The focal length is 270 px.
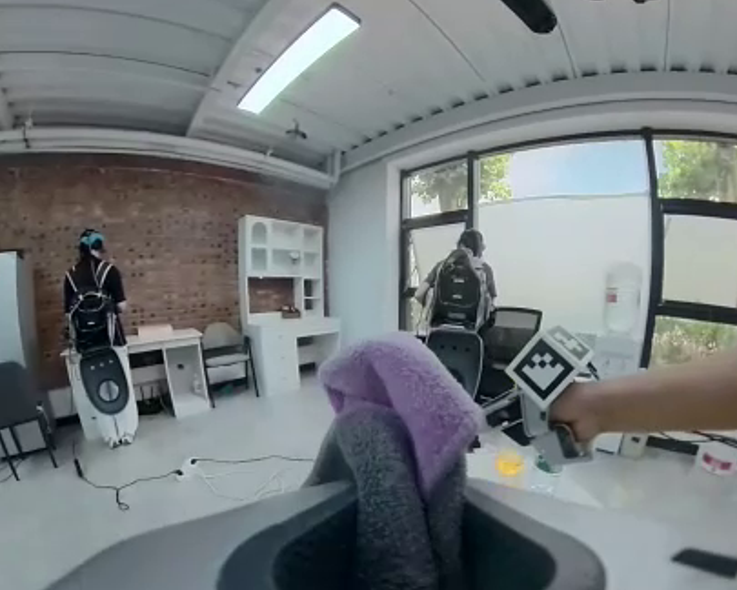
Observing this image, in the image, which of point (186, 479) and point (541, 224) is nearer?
point (186, 479)

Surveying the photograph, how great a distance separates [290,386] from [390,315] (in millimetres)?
1438

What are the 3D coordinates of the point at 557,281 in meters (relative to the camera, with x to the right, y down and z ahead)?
(1.714, -0.175, 2.178)

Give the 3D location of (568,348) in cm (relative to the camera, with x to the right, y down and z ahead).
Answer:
(22.2, 5.4, 25.3)

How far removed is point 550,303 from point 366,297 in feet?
6.947

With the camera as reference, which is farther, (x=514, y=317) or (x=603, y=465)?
(x=514, y=317)

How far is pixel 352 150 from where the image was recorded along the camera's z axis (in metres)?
3.478

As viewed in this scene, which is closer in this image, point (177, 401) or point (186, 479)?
point (186, 479)

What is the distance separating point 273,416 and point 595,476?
8.336 feet

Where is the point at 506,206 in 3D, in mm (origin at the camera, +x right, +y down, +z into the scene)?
(1352, -924, 2526)

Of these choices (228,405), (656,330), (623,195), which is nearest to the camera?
(656,330)

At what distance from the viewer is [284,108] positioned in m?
2.532

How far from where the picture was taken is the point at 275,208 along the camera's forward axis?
346.6 cm

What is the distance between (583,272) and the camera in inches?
79.23

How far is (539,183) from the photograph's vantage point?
7.496 ft

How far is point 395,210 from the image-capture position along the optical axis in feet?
10.992

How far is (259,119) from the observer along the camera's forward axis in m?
2.688

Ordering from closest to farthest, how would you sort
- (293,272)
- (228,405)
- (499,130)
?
(499,130)
(228,405)
(293,272)

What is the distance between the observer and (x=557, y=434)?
0.819 feet

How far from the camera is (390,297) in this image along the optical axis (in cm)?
334.0

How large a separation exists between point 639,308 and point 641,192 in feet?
3.632

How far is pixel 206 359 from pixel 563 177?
3.852 meters

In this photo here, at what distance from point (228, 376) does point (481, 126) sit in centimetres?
370.0
